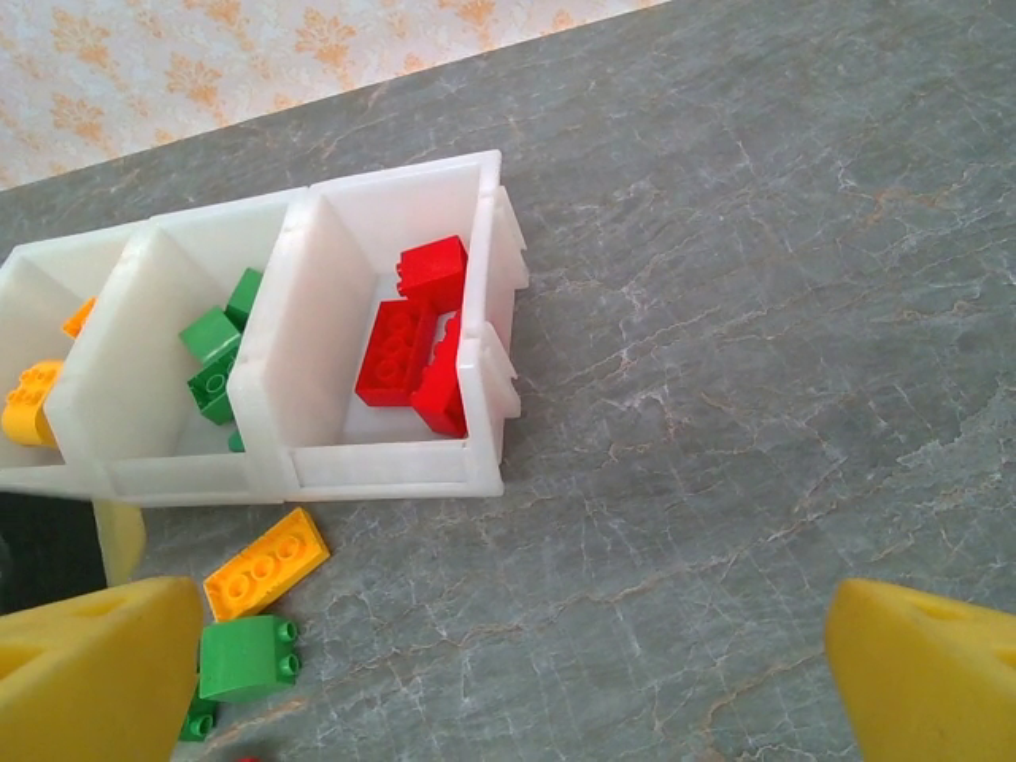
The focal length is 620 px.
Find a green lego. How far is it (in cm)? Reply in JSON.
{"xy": [248, 659], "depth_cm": 28.7}
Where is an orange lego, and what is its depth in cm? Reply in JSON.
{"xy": [265, 570], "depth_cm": 32.4}
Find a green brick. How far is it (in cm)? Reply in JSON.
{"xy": [210, 337], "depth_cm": 40.0}
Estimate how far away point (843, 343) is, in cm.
31.1
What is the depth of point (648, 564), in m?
0.282
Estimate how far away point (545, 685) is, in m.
0.268
